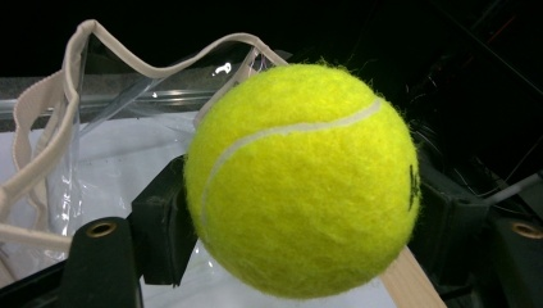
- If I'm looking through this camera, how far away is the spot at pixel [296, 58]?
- 57.6 inches
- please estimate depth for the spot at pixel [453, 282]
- 2.8 inches
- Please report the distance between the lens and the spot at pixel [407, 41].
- 50.7 inches
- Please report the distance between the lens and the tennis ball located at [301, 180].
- 2.2 inches
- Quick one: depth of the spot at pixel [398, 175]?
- 2.5 inches
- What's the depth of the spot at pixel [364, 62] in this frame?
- 54.9 inches
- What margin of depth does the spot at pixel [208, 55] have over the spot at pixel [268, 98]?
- 9.3 inches
